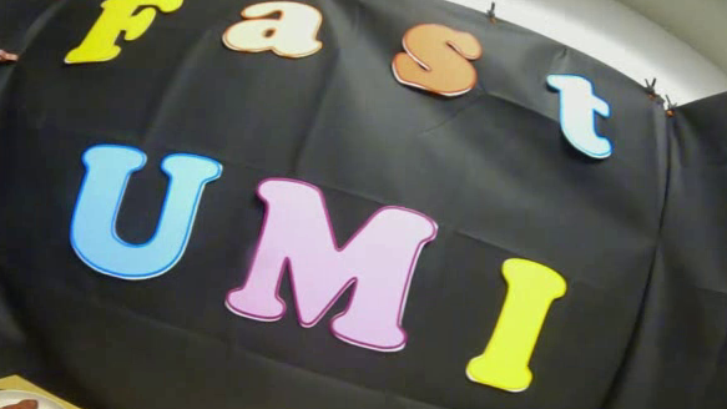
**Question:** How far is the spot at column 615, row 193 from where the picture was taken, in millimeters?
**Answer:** 845

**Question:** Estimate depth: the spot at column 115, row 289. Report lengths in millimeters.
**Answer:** 710

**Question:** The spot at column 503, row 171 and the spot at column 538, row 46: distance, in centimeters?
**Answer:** 48.5

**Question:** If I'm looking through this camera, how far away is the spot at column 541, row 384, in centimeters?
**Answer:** 71.0

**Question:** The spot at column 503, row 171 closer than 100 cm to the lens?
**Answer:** Yes.

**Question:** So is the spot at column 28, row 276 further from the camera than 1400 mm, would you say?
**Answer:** No.

